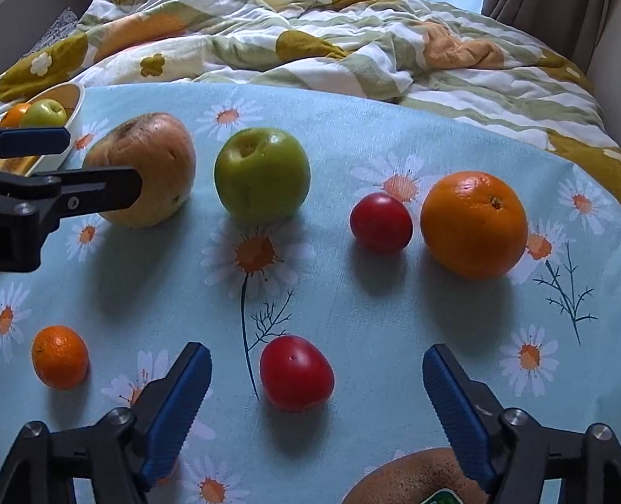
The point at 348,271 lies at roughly 17.5 centimeters from the camera.
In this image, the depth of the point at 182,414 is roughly 8.2 centimeters.
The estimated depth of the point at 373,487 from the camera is 10.1 centimeters.
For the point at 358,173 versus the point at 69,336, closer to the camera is the point at 69,336.
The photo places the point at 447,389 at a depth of 8.7 centimeters.
